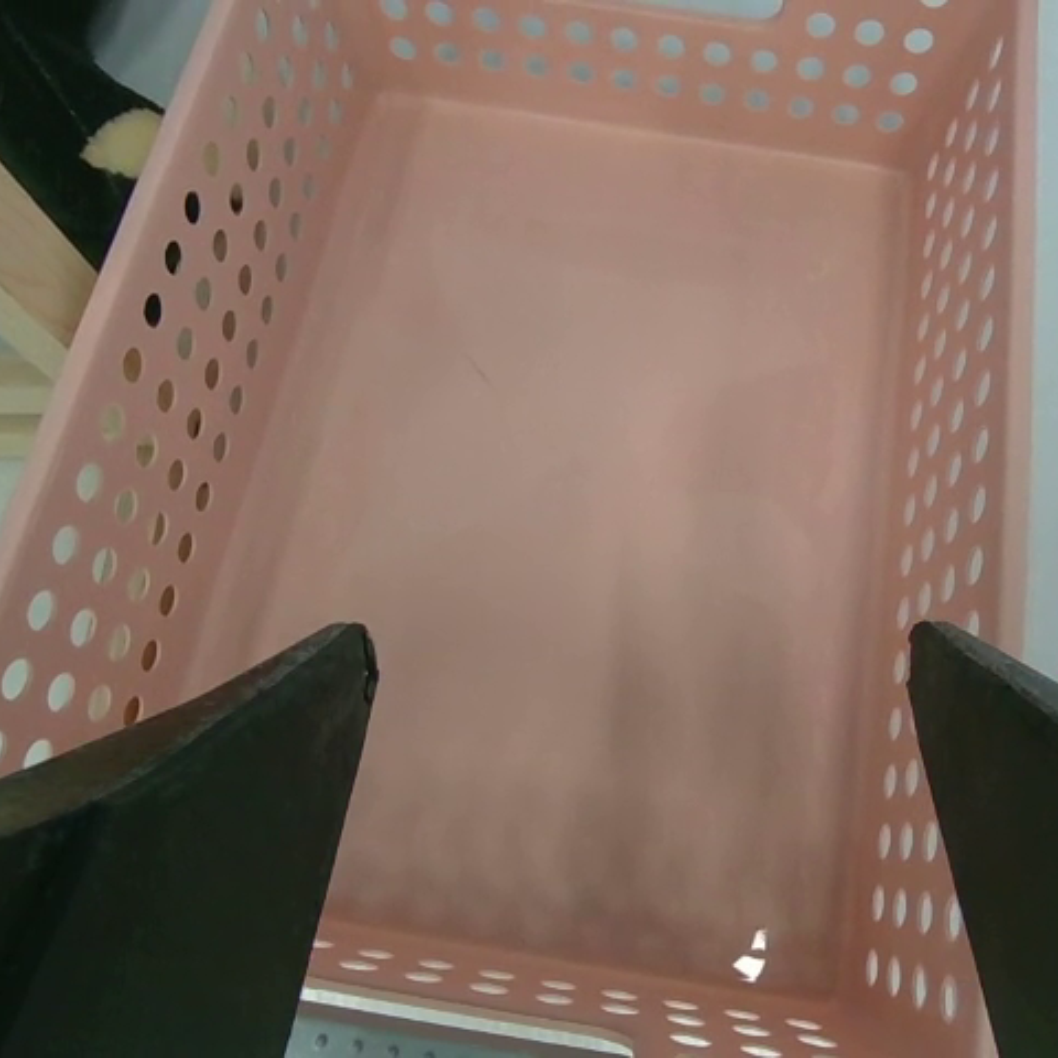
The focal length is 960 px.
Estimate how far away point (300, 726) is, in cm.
11.9
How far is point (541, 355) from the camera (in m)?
0.30
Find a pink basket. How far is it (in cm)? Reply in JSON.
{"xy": [973, 441], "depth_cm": 22.7}
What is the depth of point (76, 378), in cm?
20.2
